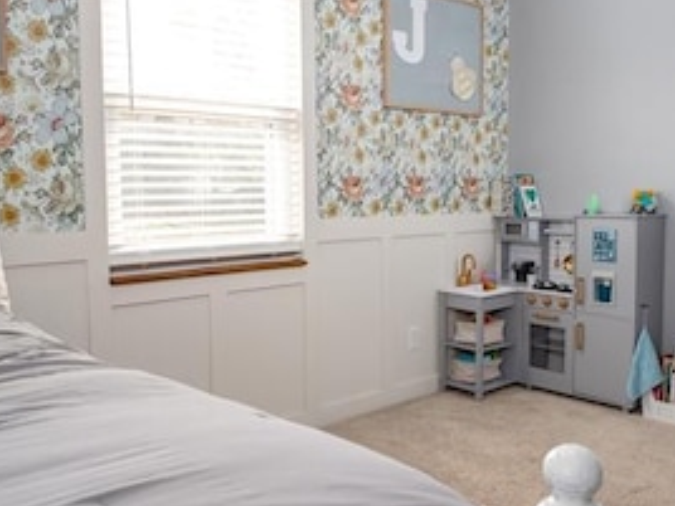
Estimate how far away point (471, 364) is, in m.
3.925
